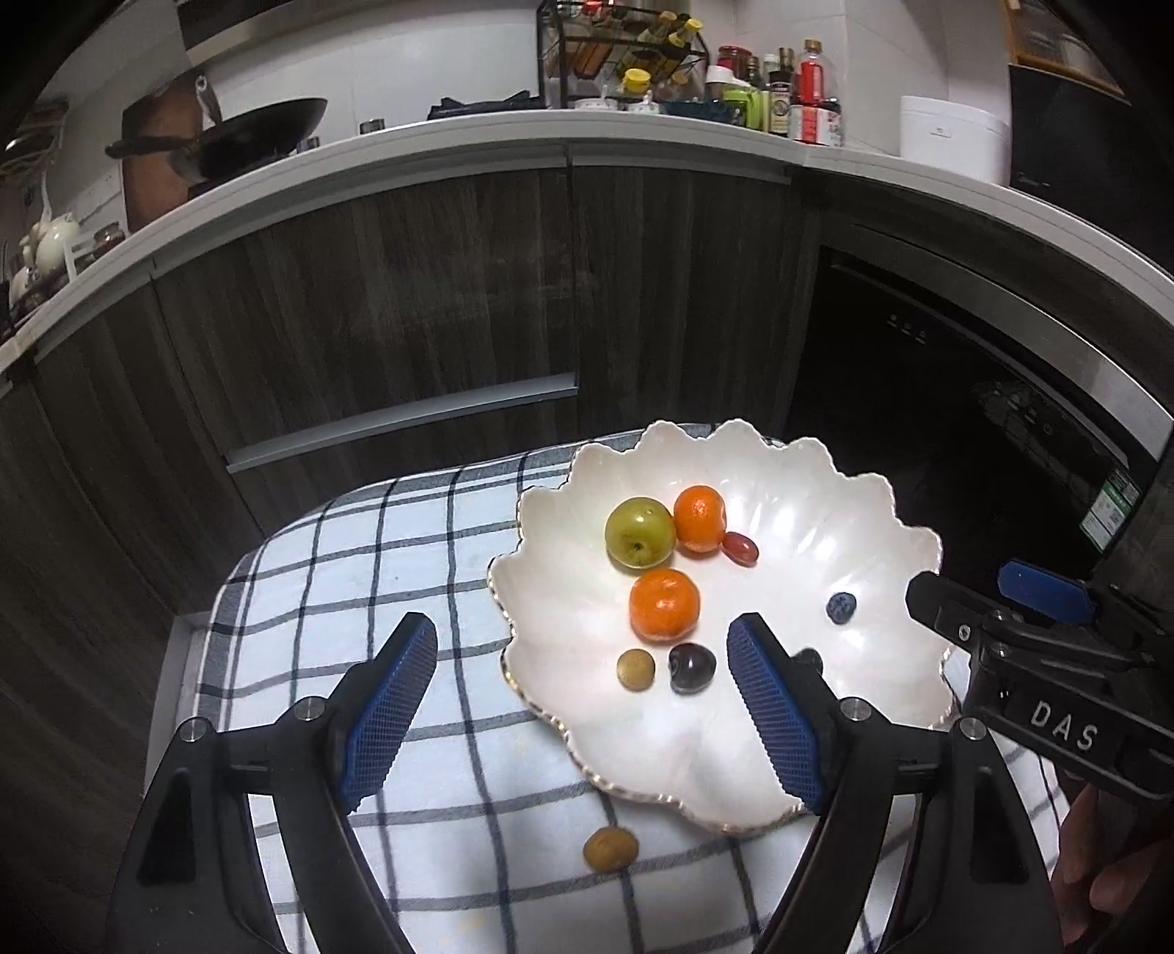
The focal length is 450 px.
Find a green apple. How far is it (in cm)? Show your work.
Location: (642, 531)
Endpoints: (604, 533), (675, 533)
Span in the image = 675 - 604 = 71 px
True span: about 4.6 cm
Depth = focal length * true span / span in the image = 450 * 4.6 / 71 = 29.2 cm
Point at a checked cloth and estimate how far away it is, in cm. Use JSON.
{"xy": [483, 816], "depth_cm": 19.2}
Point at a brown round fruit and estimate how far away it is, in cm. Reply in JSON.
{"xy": [609, 849], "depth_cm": 16.3}
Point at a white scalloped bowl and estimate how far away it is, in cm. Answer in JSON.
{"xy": [825, 531], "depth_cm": 30.2}
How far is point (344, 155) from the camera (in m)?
0.342
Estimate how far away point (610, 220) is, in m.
0.512
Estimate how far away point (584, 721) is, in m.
0.206
